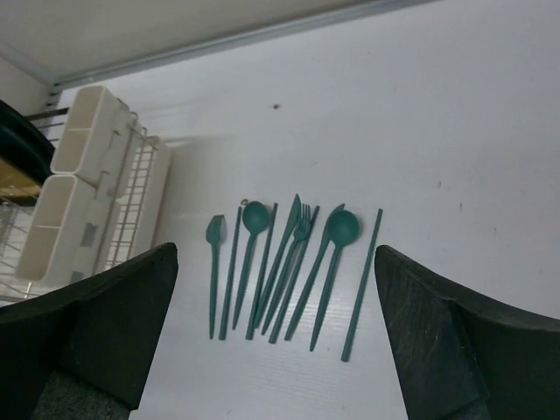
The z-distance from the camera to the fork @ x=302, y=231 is 18.3 inches.
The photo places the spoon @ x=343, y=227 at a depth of 17.3 inches.
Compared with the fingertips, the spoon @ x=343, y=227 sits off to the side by 3.0 inches right.
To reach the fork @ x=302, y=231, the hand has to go right.
